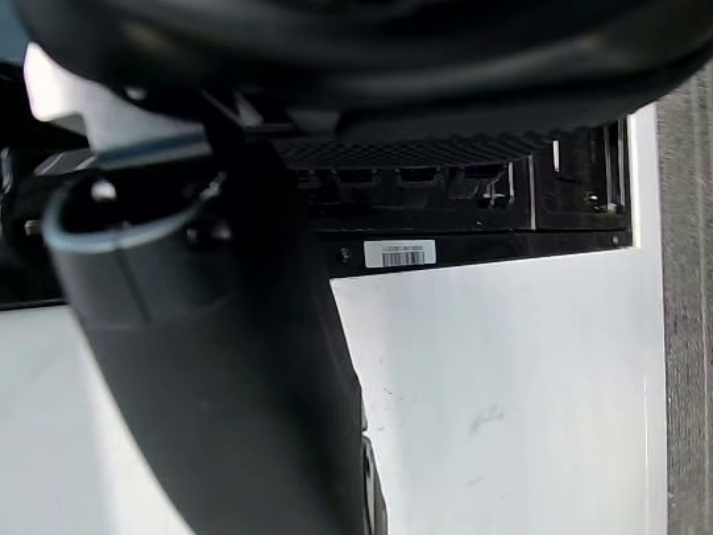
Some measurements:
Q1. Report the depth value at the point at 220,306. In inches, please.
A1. 1.9 inches.

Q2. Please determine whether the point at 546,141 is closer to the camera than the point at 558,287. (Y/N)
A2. Y.

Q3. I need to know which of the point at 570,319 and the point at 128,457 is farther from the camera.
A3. The point at 570,319.

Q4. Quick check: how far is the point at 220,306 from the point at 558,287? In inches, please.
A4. 13.0 inches.

